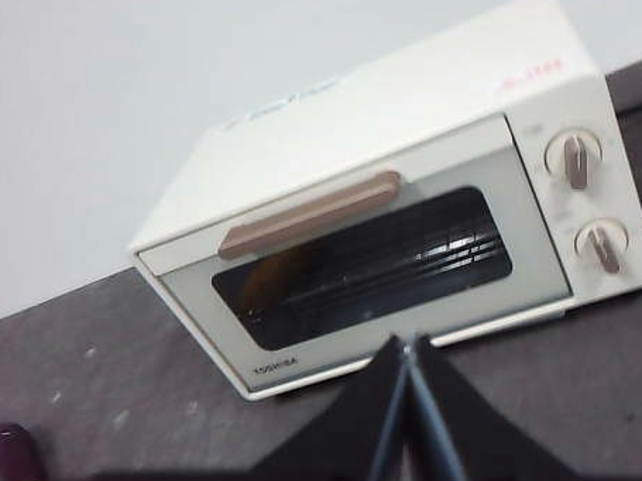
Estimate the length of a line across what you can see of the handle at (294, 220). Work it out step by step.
True size ≈ 13.7 cm
Opposite edges: (219, 249), (399, 182)
Size in pixels = √((399 − 219)² + (249 − 182)²) = 192 px
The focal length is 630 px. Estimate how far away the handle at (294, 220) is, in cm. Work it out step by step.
Depth = focal length × true size ÷ size in pixels = 630 × 13.7 ÷ 192 = 45.0 cm
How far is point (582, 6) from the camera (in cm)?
80.0
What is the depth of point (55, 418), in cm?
70.6
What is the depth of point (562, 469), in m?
0.084
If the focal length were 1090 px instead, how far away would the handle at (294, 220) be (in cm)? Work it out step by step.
Depth = focal length × true size ÷ size in pixels = 1090 × 13.7 ÷ 192 = 77.8 cm
